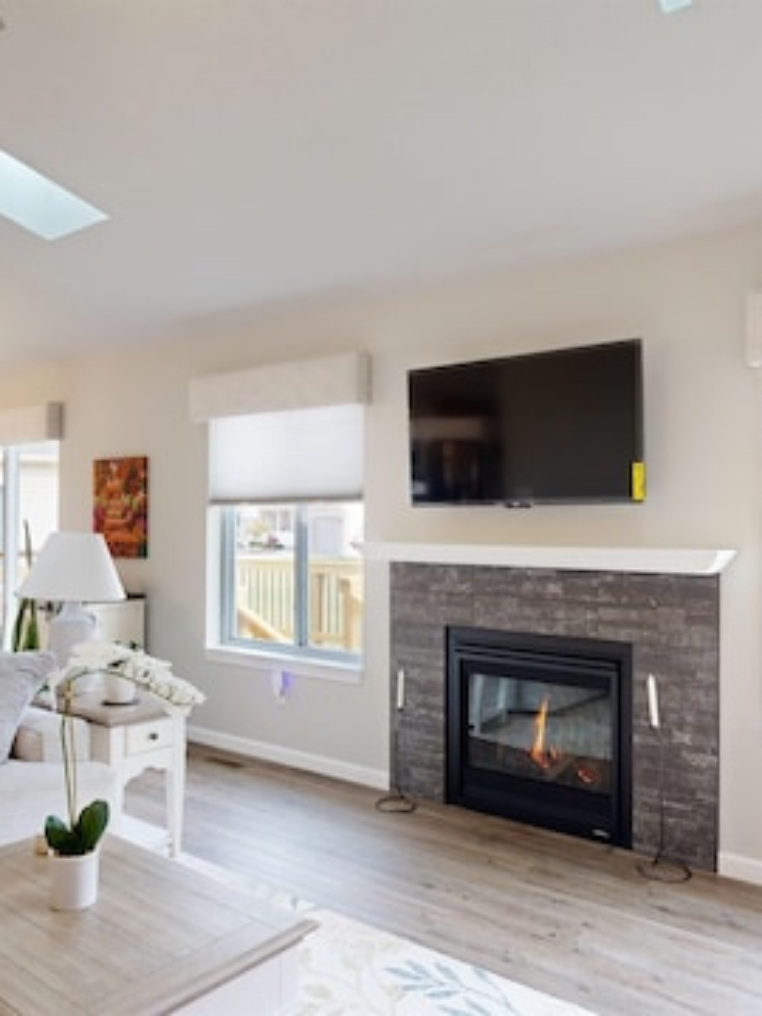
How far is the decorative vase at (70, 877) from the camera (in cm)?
182.9
